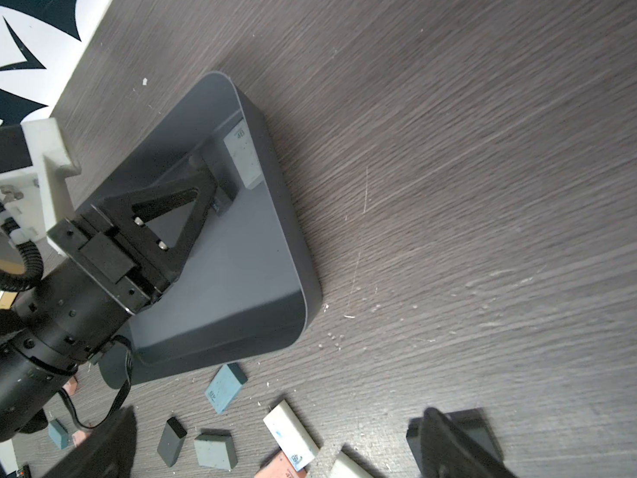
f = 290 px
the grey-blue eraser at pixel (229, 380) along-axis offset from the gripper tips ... 13 cm.
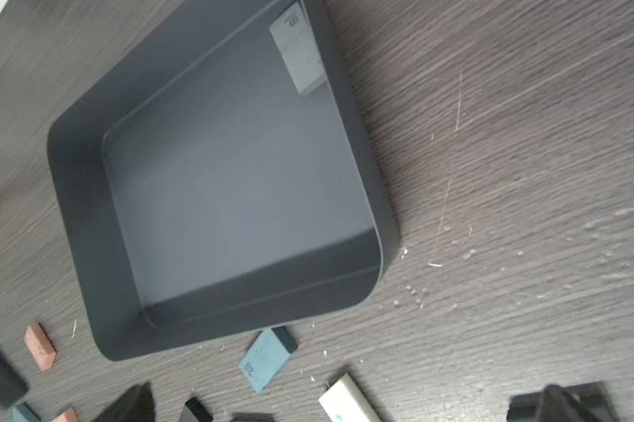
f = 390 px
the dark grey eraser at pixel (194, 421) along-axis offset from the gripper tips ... 14 cm.
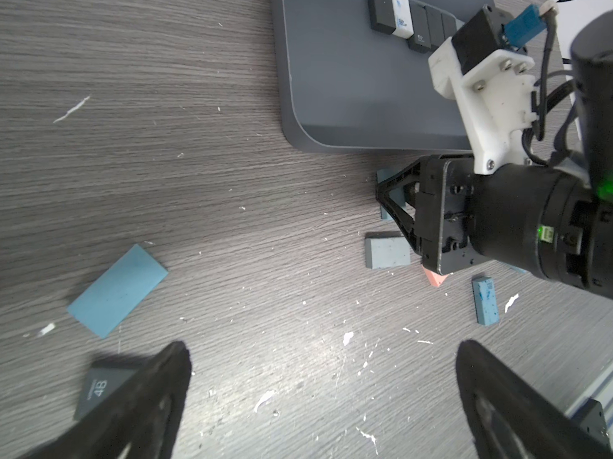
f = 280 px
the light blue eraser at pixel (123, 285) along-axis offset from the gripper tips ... 6 cm.
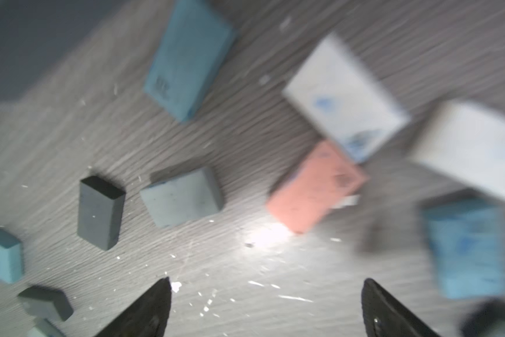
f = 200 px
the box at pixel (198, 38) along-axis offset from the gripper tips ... 3 cm.
